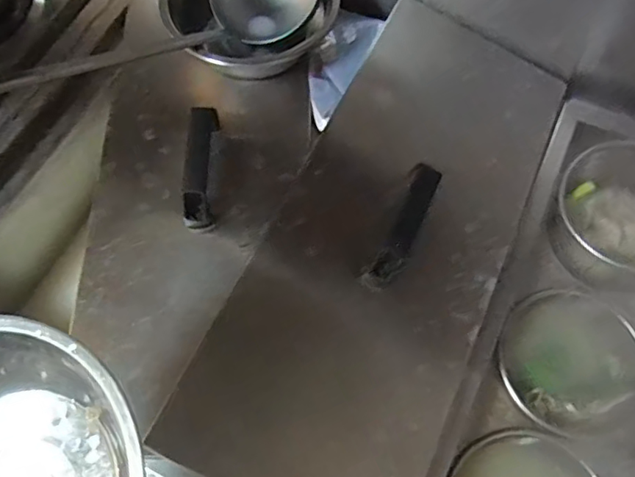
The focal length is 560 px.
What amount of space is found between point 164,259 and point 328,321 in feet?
0.585

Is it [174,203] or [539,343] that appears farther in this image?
[539,343]

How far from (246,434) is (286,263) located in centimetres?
15.9

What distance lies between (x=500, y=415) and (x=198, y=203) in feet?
1.228

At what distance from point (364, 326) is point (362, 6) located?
1.407 feet

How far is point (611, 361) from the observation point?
2.056 feet

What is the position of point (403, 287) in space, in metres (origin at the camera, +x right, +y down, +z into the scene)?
(0.082, 0.048, 0.540)

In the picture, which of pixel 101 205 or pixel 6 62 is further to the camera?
pixel 6 62

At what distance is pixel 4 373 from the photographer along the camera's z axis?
0.325 meters

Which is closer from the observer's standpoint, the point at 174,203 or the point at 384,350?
the point at 384,350

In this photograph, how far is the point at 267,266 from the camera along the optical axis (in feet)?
1.721

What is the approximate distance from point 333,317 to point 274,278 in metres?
0.065

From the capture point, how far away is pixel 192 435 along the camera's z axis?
0.468 metres

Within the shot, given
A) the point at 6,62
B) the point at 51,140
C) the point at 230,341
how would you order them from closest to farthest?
the point at 230,341 → the point at 51,140 → the point at 6,62

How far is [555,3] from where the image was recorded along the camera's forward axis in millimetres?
656

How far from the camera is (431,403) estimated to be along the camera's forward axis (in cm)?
49.9

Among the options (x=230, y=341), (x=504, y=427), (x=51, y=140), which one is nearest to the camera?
(x=230, y=341)

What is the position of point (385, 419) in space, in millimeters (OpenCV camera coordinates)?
(60, 160, 492)

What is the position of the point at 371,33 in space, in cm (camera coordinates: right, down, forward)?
(6.2, -24.0, 68.2)

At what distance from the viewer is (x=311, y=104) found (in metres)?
0.646

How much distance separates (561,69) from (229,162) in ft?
1.338

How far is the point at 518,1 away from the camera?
66.8 centimetres

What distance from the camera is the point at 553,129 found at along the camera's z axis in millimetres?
680
